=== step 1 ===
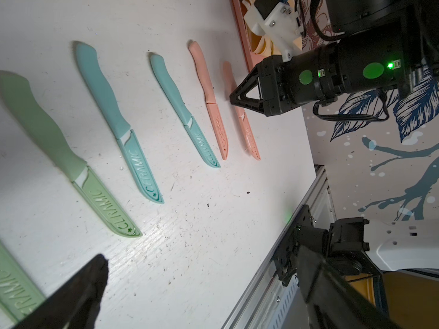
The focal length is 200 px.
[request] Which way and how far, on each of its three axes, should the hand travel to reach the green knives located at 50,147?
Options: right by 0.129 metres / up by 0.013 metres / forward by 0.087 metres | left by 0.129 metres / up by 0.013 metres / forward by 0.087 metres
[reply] left by 0.129 metres / up by 0.013 metres / forward by 0.087 metres
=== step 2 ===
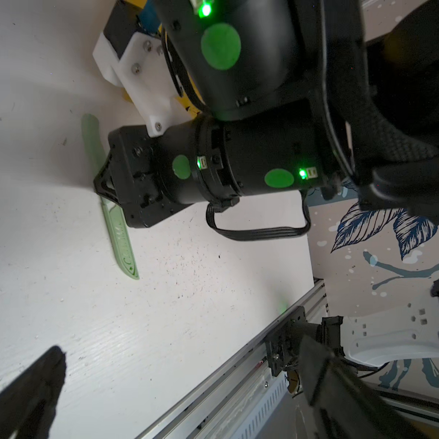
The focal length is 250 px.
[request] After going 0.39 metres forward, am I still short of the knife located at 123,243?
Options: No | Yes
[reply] No
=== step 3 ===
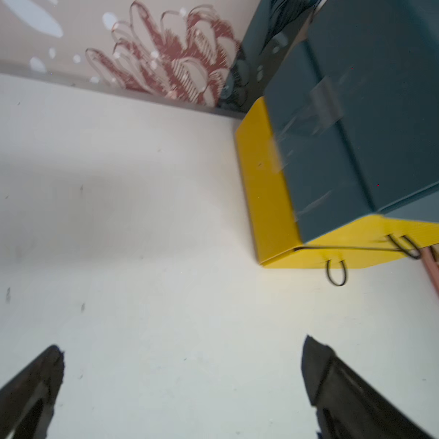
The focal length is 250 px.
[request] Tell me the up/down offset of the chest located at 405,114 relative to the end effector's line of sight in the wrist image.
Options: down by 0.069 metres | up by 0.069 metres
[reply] up by 0.069 metres
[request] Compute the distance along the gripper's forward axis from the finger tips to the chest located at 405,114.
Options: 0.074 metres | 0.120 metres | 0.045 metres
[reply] 0.120 metres
